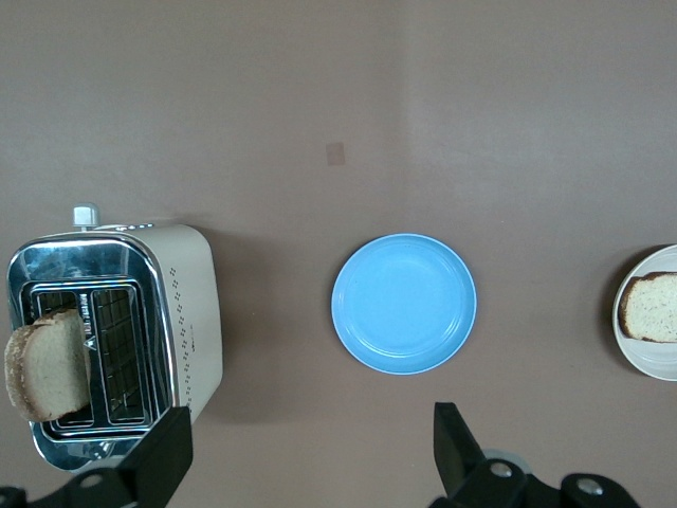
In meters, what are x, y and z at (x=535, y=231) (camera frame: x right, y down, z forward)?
(0.270, -0.038, 0.569)

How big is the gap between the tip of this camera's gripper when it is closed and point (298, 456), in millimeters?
513

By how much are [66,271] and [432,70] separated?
0.49 meters

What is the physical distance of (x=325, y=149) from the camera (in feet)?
1.81

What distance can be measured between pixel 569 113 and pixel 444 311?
316 mm

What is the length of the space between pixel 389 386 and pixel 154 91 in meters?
0.52

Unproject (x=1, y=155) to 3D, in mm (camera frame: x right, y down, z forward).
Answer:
(-461, -140, 551)

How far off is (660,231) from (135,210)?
732 mm

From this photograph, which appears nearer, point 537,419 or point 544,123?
point 544,123

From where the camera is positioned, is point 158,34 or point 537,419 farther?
point 537,419

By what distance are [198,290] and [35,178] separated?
29.5 centimetres

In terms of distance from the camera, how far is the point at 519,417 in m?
0.61

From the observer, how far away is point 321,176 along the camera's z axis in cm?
55.8

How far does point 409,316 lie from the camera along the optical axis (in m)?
0.58

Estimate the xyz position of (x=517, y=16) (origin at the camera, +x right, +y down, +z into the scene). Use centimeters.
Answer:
(23.0, -31.6, 53.0)

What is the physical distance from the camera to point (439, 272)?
0.57 meters

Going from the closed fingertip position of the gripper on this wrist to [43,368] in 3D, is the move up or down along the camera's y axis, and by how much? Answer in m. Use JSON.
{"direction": "down", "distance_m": 0.040}

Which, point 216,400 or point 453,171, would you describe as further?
point 216,400

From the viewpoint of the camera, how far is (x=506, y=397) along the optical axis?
0.60 meters

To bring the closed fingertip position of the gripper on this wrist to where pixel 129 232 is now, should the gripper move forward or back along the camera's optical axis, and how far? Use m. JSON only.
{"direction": "forward", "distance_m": 0.246}

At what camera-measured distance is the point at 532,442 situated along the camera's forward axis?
0.61 metres

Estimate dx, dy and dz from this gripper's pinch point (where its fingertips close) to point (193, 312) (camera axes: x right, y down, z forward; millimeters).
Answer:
(-159, -1, 302)

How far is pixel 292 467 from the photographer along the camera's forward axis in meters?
0.62

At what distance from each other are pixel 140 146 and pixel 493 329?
0.55m

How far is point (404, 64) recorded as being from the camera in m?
0.54
